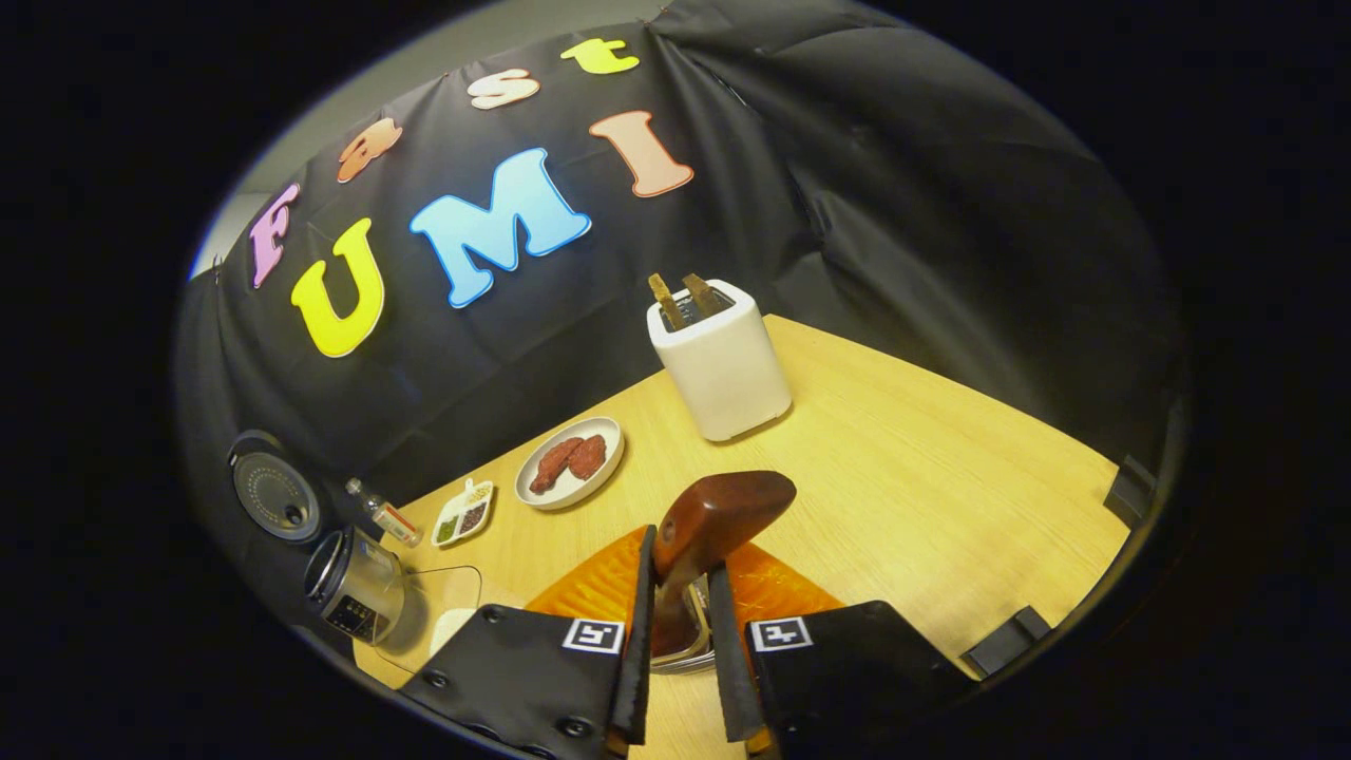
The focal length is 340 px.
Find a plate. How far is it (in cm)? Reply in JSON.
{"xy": [569, 463], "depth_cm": 50.5}
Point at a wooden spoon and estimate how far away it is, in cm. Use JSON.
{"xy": [717, 524], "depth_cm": 8.1}
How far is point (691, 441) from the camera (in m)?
0.458
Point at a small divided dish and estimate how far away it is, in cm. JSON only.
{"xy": [464, 513], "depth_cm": 50.0}
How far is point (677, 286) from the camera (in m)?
0.789
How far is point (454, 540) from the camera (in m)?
0.435
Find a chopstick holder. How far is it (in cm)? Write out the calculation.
Location: (722, 365)
Opposite edges: (667, 371), (766, 331)
Apparent span = sqrt((766 - 667)^2 + (371 - 331)^2) = 107 px
Real span ≈ 11.5 cm
Distance = focal length * real span / apparent span = 340 * 11.5 / 107 = 36.5 cm
